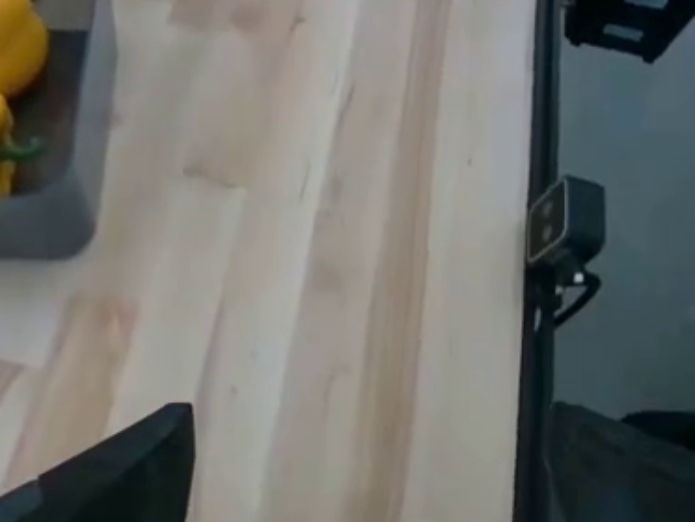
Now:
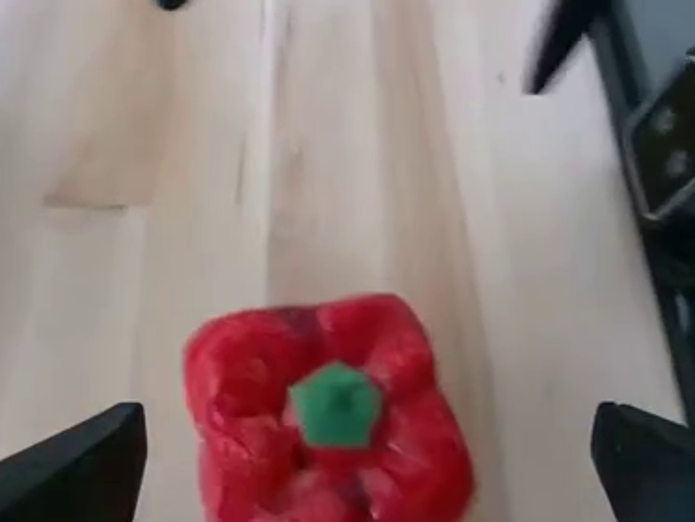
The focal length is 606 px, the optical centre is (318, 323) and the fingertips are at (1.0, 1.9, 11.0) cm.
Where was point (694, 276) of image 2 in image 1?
[545, 299]
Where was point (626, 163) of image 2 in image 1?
[527, 227]
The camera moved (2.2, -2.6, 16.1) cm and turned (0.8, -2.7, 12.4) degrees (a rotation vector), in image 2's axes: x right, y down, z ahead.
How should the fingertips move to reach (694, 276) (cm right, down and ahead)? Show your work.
Same point in image 1: (545, 299)
Lens distortion: small
With the camera's turn undone = (545, 299) rotated by (-0.8, 2.7, -12.4) degrees = (568, 255)
Parallax in x = 568 − 694 = -126 px
Pixels from centre = 568 − 318 = 250 px
Depth = (focal length × move right − pixels from centre × move ahead) ÷ parallax = (606 × 2.2 − 250 × 16.1) ÷ (-126) = (1333.2 − 4025) ÷ (-126) = -2691.8 ÷ (-126) = 21.4 cm
Right of the camera = (x − centre x) × depth ÷ focal length = (694 − 318) × 21.4 ÷ 606 = 13.3 cm
Down from the camera = (y − centre y) × depth ÷ focal length = (276 − 323) × 21.4 ÷ 606 = -1.7 cm
From the fingertips = (right, down, depth) − fingertips = (13.3, -1.7, 21.4) − (1.0, 1.9, 11.0) = (12.3, -3.6, 10.4) cm
Between the fingers? no
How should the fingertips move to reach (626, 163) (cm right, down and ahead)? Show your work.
Same point in image 1: (527, 227)
Lens distortion: small
With the camera's turn undone = (527, 227) rotated by (-0.8, 2.7, -12.4) degrees = (534, 188)
Parallax in x = 534 − 626 = -92 px
Pixels from centre = 534 − 318 = 216 px
Depth = (focal length × move right − pixels from centre × move ahead) ÷ parallax = (606 × 2.2 − 216 × 16.1) ÷ (-92) = (1333.2 − 3477.6) ÷ (-92) = -2144.4 ÷ (-92) = 23.3 cm
Right of the camera ≈ 12.0 cm
Down from the camera ≈ -6.3 cm
From the fingertips = (right, down, depth) − fingertips = (12.0, -6.3, 23.3) − (1.0, 1.9, 11.0) = (11.0, -8.2, 12.3) cm
Between the fingers? no
